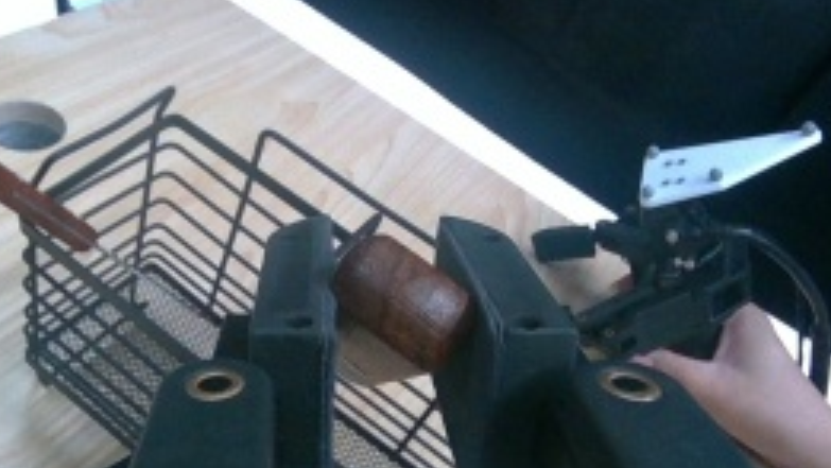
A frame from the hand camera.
the wooden handle longest dimension (centimeters): 1.9
the wooden handle real width (centimeters): 1.2
distance from camera to the wooden handle (centimeters): 9.0
